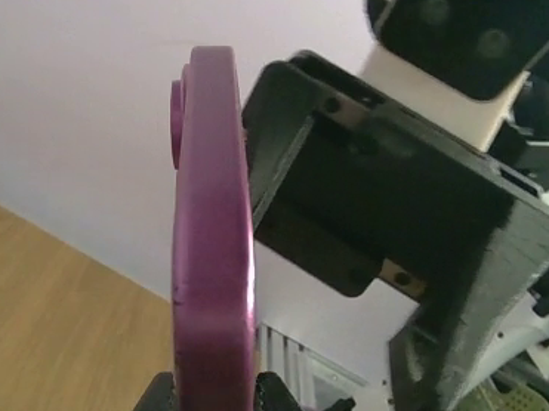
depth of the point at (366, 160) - 20 centimeters
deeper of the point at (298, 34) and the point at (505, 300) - The point at (298, 34)
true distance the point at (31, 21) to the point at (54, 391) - 45 centimeters
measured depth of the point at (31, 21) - 71 centimeters
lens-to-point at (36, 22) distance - 71 centimeters
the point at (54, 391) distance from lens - 56 centimeters
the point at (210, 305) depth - 5 centimeters
